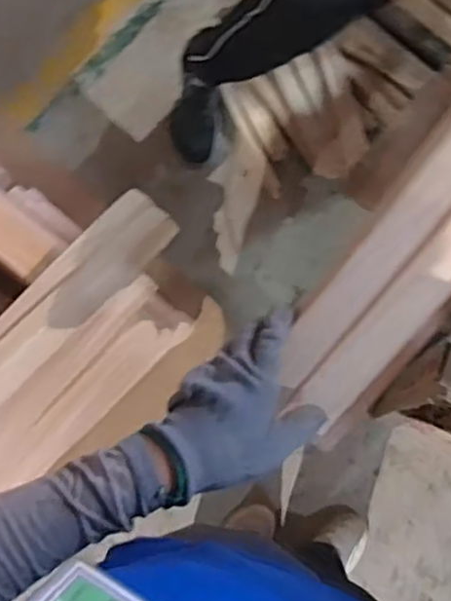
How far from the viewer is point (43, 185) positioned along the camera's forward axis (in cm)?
147.9

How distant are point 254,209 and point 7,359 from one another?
0.895 meters

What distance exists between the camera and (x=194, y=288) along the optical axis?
134.2 centimetres

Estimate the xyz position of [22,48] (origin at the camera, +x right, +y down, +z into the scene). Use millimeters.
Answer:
(-464, -573, 1629)

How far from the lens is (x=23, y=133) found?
5.125 ft

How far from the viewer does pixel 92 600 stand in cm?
27.0

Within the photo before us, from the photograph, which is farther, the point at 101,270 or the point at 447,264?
the point at 101,270

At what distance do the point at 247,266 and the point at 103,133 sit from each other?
1.461 feet

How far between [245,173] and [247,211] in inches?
3.32

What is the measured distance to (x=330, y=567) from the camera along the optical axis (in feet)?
4.174

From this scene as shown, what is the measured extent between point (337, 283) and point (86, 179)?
1.153 metres

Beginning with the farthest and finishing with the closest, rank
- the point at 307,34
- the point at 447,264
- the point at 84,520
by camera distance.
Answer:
the point at 307,34 → the point at 447,264 → the point at 84,520

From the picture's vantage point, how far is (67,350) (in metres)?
0.839

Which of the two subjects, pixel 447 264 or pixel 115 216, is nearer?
pixel 447 264

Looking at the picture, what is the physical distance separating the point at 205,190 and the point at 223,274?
0.215 metres

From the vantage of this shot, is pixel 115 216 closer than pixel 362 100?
Yes

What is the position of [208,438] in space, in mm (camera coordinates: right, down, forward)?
(-10, 86, 416)

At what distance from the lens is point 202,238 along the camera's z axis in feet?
5.196

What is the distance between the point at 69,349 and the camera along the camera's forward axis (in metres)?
0.842

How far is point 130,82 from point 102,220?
880 millimetres

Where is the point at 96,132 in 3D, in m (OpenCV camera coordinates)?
(-0.287, -0.369, 1.568)

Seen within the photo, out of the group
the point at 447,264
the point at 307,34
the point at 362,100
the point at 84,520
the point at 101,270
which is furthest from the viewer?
the point at 362,100

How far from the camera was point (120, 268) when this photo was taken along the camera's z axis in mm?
769
